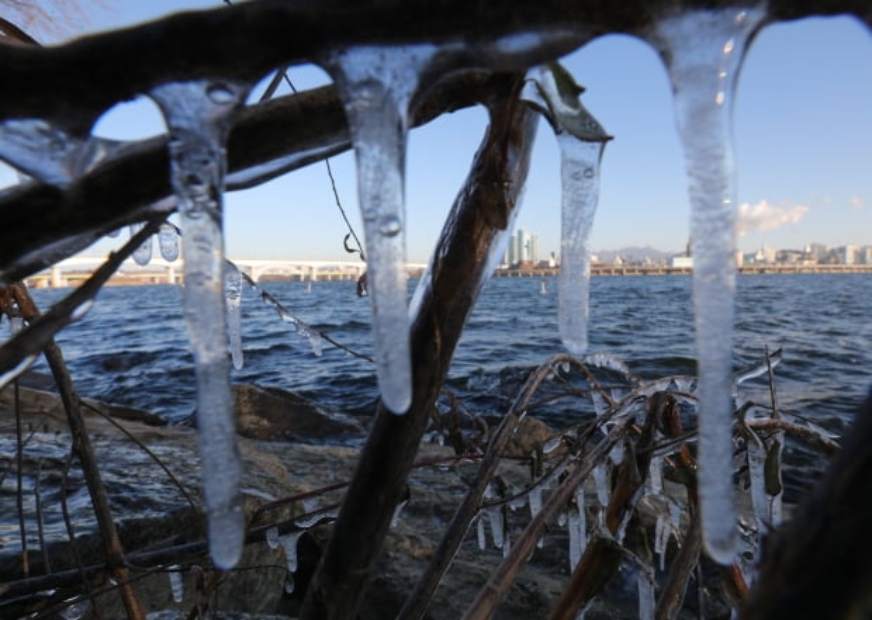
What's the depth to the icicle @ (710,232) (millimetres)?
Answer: Approximately 223 mm.
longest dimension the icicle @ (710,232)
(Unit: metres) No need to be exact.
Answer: Probably 0.20 m.
